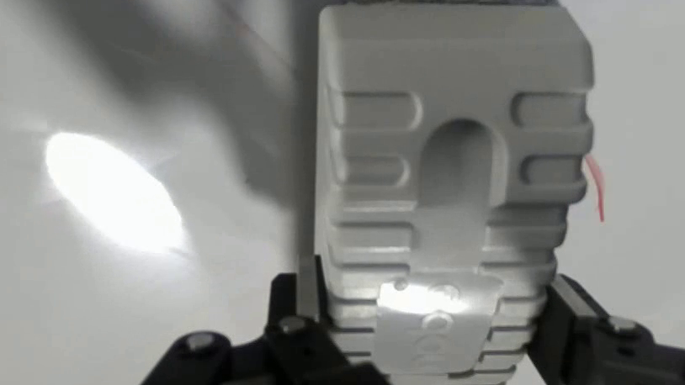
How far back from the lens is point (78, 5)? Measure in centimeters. 13.1 cm.
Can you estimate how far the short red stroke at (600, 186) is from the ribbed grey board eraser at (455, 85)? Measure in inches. 5.1 in.
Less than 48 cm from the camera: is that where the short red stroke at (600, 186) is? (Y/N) Y.
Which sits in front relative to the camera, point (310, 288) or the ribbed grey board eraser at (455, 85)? The ribbed grey board eraser at (455, 85).
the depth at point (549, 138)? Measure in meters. 0.133 m.
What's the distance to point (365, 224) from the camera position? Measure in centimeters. 13.8 cm.
